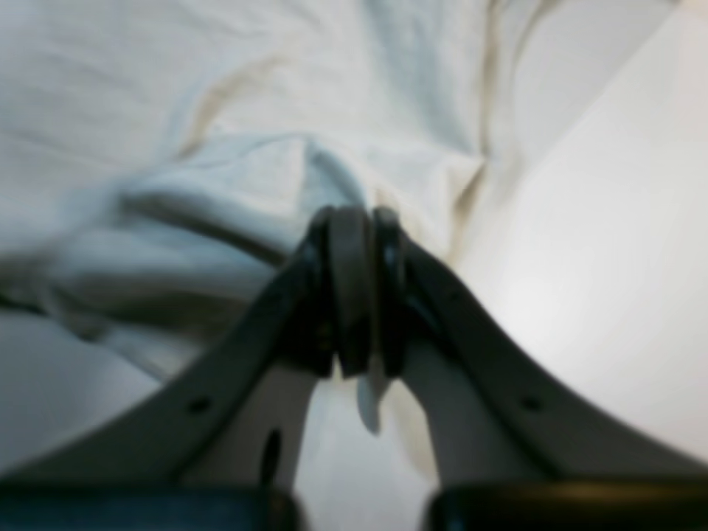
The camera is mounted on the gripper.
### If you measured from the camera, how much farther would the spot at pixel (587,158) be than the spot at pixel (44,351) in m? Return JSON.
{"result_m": 0.084}

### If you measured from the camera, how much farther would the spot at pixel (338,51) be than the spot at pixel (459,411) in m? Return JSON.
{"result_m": 0.176}

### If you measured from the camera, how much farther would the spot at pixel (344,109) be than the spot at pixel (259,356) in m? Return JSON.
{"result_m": 0.172}

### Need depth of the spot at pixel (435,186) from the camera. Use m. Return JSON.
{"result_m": 0.215}

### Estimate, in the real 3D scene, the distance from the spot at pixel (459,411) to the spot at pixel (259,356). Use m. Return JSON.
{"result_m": 0.036}

